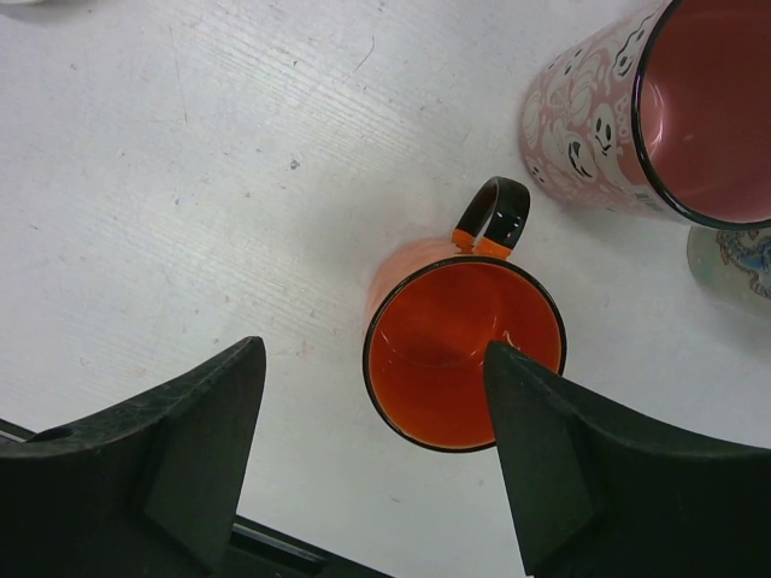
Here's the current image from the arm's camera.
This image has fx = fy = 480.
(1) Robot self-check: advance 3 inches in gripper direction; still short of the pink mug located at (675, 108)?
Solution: Yes
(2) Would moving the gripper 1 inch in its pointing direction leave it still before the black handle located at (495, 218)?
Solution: Yes
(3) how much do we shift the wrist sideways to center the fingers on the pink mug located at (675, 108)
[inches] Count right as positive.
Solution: 6.1
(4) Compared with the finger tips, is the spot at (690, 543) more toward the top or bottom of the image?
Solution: Bottom
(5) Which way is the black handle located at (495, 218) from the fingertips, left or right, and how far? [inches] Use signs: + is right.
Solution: 2.0
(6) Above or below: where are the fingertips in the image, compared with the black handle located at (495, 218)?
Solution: Below
